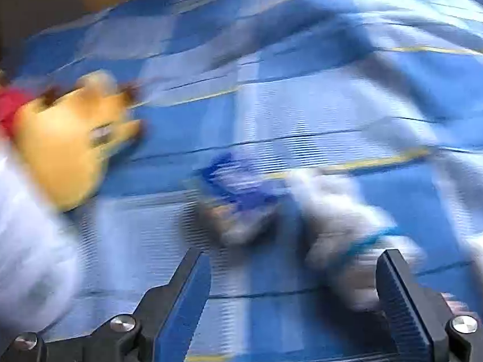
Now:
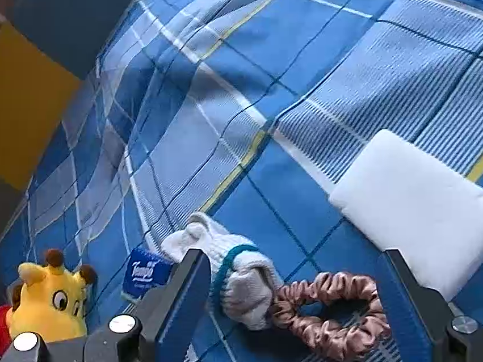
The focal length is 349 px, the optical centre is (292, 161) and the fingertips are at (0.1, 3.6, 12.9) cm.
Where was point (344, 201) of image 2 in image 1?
out of view
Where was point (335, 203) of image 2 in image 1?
[470, 248]
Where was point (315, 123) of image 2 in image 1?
[475, 177]
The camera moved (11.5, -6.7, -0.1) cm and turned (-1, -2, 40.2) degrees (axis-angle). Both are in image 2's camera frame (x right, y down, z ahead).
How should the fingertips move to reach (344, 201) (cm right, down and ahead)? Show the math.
Same point in image 1: out of view, so can't triangulate
Estimated depth ≈ 20.2 cm
Right of the camera = (x − centre x) × depth / focal length = (344 − 292) × 20.2 / 349 = 3.0 cm
Down from the camera = (y − centre y) × depth / focal length = (201 − 161) × 20.2 / 349 = 2.3 cm
From the fingertips = (right, down, depth) − fingertips = (3.0, 2.3, 20.2) − (0.1, 3.6, 12.9) = (2.9, -1.3, 7.3) cm
Between the fingers? no
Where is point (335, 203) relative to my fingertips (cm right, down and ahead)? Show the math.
Same point in image 1: (470, 248)
Lens distortion: too large to triangulate
Estimated depth ≈ 20.7 cm
Right of the camera = (x − centre x) × depth / focal length = (335 − 292) × 20.7 / 349 = 2.6 cm
Down from the camera = (y − centre y) × depth / focal length = (203 − 161) × 20.7 / 349 = 2.5 cm
From the fingertips = (right, down, depth) − fingertips = (2.6, 2.5, 20.7) − (0.1, 3.6, 12.9) = (2.5, -1.1, 7.8) cm
Between the fingers? no
